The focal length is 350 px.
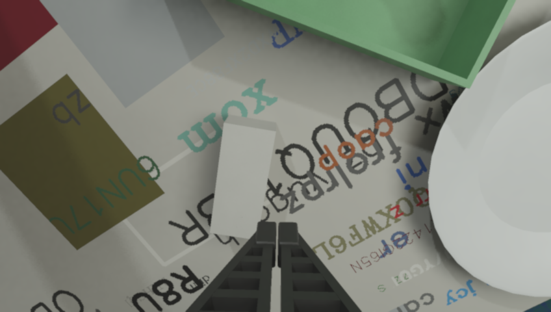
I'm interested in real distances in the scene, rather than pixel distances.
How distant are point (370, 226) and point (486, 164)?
96 millimetres

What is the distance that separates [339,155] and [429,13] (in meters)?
0.111

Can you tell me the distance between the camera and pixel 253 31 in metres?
0.233

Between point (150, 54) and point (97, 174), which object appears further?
point (97, 174)

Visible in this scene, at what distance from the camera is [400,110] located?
0.815ft

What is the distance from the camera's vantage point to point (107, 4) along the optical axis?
0.748 feet

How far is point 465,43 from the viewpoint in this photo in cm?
21.0

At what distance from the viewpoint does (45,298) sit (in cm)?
29.9

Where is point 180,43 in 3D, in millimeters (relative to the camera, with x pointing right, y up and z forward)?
(-64, 76, 235)

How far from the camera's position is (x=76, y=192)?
269mm

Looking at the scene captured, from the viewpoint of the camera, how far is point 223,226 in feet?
0.807

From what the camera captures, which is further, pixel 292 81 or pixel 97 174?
pixel 97 174

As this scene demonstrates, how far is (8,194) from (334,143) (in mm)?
253

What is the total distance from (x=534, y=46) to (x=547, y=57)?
0.018 m

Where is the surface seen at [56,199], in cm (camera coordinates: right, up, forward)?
(-17.0, -3.4, 27.1)

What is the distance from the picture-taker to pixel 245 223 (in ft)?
0.804
